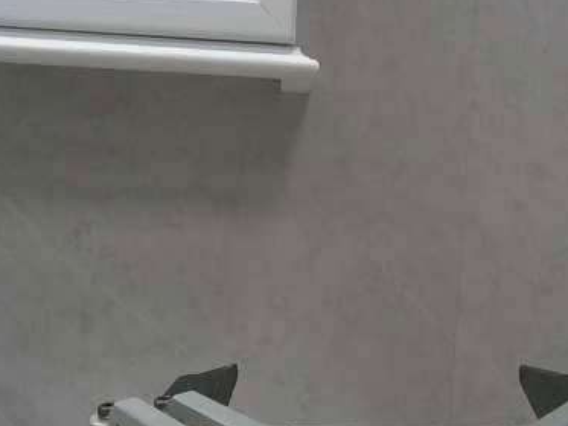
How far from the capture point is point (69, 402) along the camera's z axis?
617 millimetres

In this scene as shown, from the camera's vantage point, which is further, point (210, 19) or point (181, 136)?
point (181, 136)

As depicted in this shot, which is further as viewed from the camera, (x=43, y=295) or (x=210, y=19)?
(x=43, y=295)

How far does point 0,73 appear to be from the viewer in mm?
590

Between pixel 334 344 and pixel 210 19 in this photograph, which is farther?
pixel 334 344

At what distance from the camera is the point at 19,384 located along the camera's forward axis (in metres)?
0.616

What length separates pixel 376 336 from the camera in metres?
0.613

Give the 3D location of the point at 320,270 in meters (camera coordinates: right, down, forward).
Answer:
(0.037, 0.059, 0.606)

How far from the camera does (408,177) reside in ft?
1.965

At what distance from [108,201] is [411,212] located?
0.988 feet

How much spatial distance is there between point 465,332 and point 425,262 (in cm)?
8.9

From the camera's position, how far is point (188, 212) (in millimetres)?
600

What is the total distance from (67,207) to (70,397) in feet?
0.636

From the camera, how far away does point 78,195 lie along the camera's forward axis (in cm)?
59.9

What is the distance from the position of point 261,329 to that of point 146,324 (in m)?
0.114

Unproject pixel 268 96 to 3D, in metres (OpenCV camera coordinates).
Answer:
(-0.014, -0.114, 0.591)

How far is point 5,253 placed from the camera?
23.79 inches

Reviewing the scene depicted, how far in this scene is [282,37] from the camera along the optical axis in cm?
47.9

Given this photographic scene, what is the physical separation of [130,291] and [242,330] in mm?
119

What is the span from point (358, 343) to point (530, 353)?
0.192m

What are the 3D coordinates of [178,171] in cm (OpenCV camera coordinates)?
(-10.2, -4.0, 59.7)
